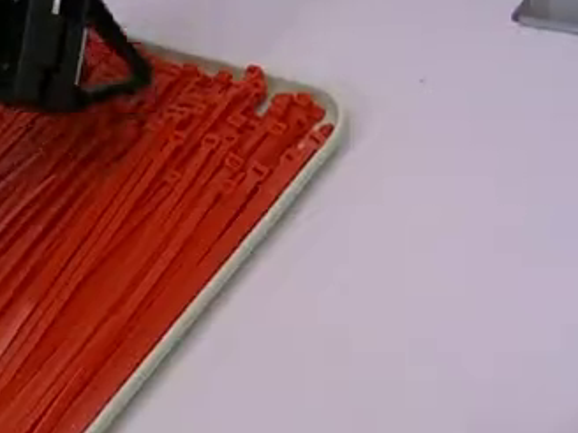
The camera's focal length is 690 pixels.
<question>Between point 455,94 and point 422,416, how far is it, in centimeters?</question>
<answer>Roughly 18.6 centimeters in a straight line.</answer>
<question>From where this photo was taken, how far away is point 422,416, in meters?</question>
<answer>Approximately 0.278 meters.</answer>
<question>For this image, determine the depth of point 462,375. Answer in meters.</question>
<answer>Close to 0.286 meters.</answer>
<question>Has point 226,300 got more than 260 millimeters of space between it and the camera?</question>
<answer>yes</answer>
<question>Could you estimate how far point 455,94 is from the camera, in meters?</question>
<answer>Approximately 0.391 meters.</answer>
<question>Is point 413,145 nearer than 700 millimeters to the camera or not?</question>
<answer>yes</answer>
